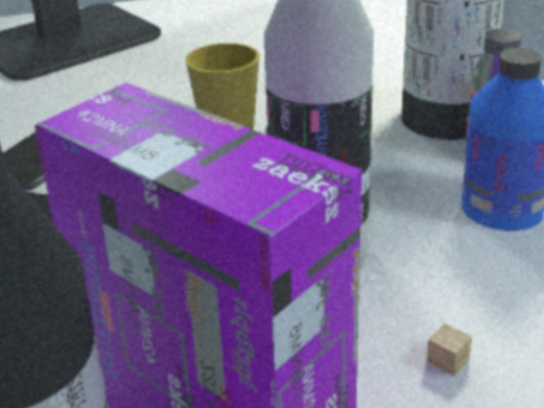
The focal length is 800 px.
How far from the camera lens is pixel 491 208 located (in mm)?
662

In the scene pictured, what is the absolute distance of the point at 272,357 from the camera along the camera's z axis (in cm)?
35.9

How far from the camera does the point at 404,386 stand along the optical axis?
53.4 cm

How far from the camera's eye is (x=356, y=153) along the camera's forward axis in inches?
22.44

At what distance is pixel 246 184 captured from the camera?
1.161ft

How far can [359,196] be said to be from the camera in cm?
36.8

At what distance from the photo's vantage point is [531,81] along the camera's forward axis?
0.617 m

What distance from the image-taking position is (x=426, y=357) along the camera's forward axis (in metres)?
0.555

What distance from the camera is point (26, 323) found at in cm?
30.6

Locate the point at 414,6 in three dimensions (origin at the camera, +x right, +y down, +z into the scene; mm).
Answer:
(132, -183, 742)
